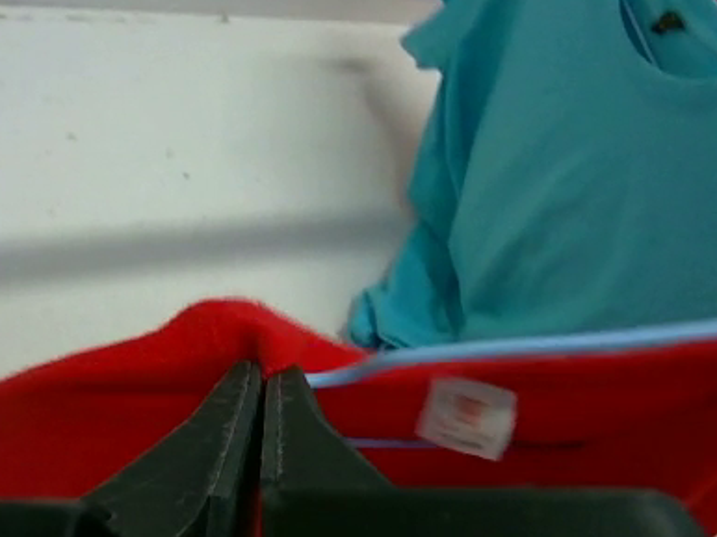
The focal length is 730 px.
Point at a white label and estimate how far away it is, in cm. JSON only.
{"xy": [467, 417], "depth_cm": 21.4}
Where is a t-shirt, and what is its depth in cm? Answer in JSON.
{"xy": [599, 186], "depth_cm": 51.5}
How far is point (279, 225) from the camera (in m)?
0.70
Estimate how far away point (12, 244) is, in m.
0.60
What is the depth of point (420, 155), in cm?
73.4
